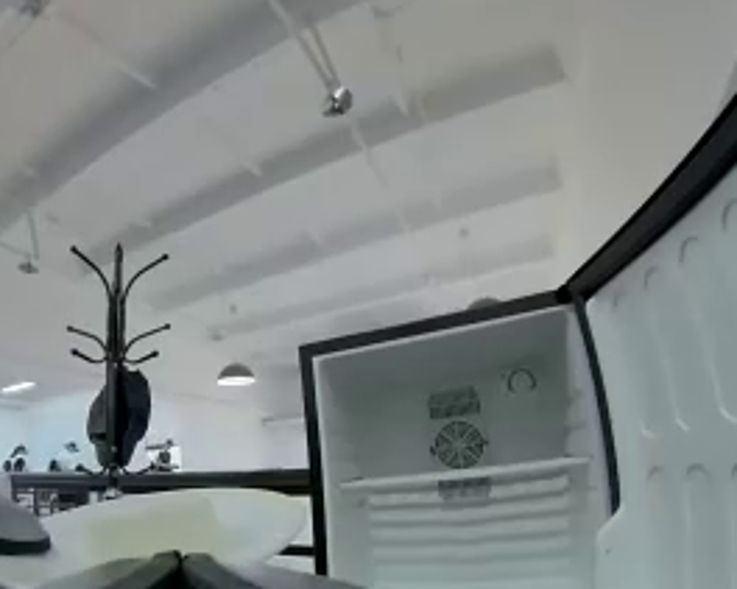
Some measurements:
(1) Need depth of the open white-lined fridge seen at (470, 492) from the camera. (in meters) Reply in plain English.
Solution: I'd estimate 0.82 m.
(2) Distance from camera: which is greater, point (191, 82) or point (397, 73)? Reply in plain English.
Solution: It would be point (397, 73).
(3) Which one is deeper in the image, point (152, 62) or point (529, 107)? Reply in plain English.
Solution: Point (529, 107).
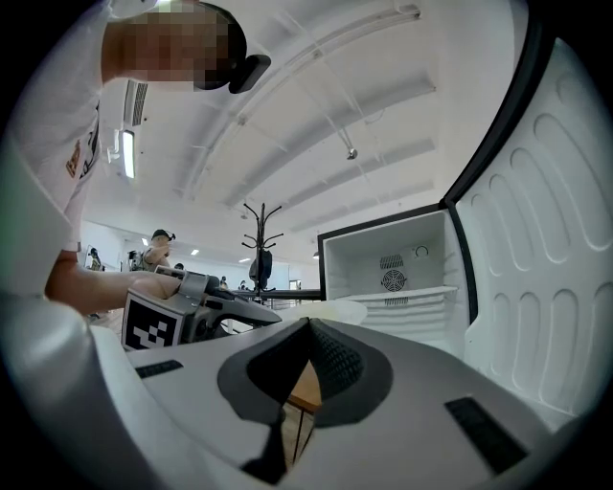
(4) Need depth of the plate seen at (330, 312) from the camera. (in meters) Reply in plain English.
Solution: I'd estimate 0.21 m.
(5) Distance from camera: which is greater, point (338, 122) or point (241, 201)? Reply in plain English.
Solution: It would be point (241, 201).
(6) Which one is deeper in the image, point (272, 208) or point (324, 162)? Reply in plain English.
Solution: Point (272, 208).
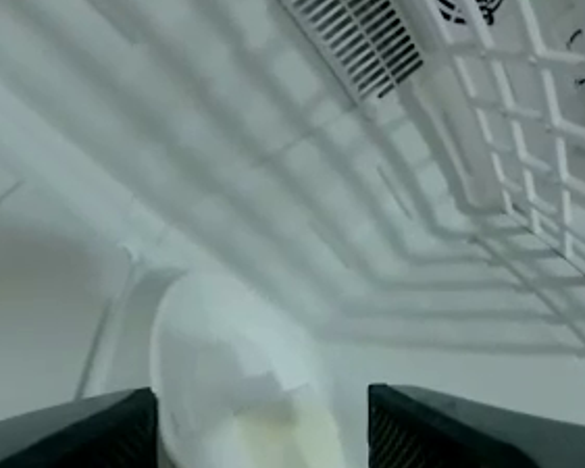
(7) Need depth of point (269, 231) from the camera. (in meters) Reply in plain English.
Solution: I'd estimate 0.23 m.
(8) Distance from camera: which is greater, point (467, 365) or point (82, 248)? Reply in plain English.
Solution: It would be point (467, 365).
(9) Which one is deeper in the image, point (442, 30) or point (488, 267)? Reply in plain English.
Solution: Point (488, 267).
